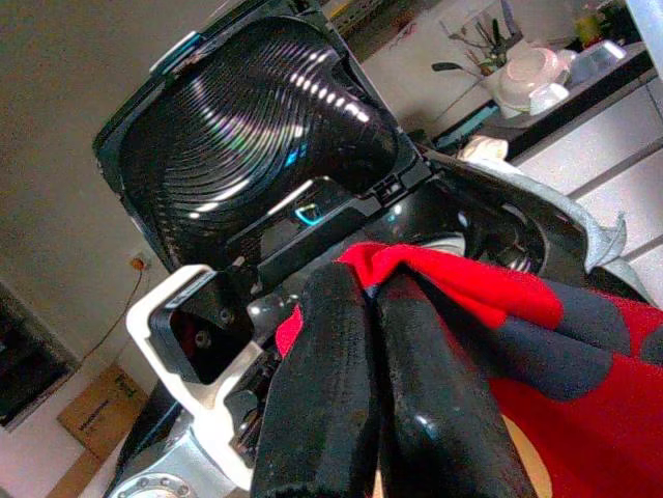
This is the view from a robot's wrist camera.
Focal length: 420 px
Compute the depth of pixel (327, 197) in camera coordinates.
About 71.4 cm.
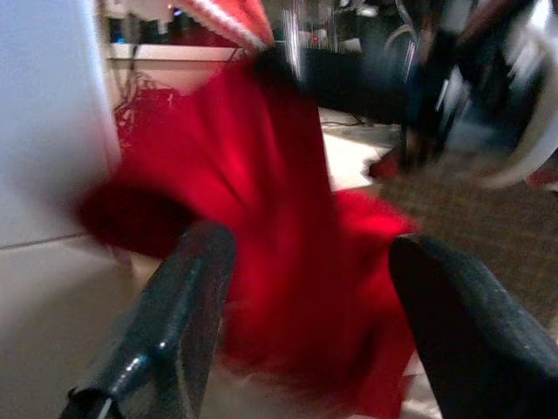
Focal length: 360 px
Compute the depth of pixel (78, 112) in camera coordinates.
About 24.4 cm.
